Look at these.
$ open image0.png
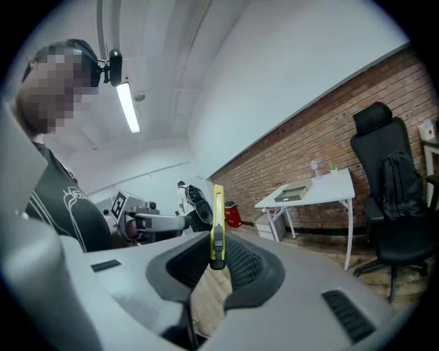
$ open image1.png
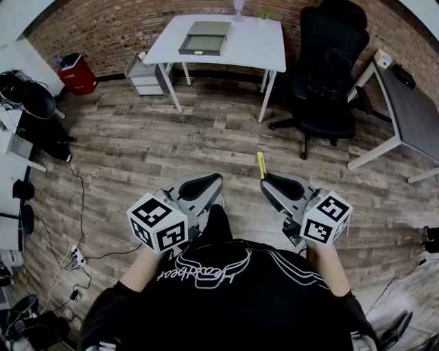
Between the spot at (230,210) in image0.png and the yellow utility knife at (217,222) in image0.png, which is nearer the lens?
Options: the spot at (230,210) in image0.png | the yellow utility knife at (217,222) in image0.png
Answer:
the yellow utility knife at (217,222) in image0.png
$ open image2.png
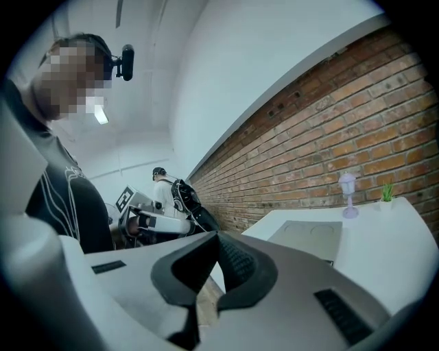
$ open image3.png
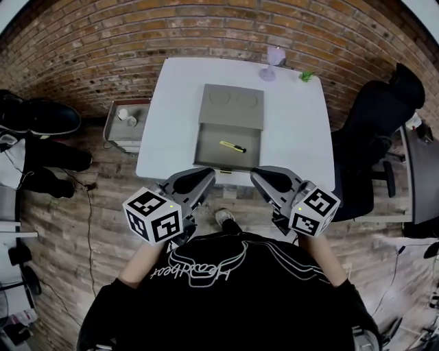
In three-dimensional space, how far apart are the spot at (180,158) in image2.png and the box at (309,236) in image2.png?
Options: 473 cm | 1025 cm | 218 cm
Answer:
218 cm
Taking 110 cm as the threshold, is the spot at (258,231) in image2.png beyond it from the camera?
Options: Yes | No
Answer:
No
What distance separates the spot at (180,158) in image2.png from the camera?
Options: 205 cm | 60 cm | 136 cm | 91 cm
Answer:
205 cm
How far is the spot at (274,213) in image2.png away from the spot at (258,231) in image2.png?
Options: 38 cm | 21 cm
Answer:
21 cm
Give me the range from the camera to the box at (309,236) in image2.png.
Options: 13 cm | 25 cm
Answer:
25 cm
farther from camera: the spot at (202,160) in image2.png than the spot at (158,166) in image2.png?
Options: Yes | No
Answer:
No
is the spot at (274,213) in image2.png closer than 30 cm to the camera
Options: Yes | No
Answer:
No
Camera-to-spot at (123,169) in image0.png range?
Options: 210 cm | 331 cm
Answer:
210 cm
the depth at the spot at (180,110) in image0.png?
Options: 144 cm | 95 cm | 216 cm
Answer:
216 cm
